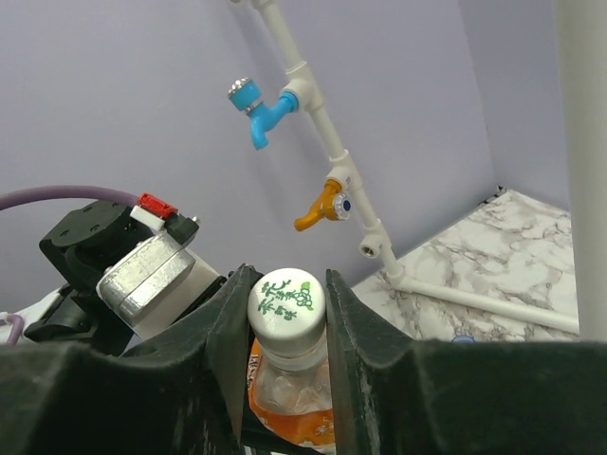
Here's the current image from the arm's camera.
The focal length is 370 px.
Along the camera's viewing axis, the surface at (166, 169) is 63.3cm out.
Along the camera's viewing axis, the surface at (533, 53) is 60.7cm out.
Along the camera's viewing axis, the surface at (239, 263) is 75.1cm out.
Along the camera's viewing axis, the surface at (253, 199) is 70.5cm out.
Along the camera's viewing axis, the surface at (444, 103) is 75.6cm out.
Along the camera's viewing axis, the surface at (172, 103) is 59.5cm out.
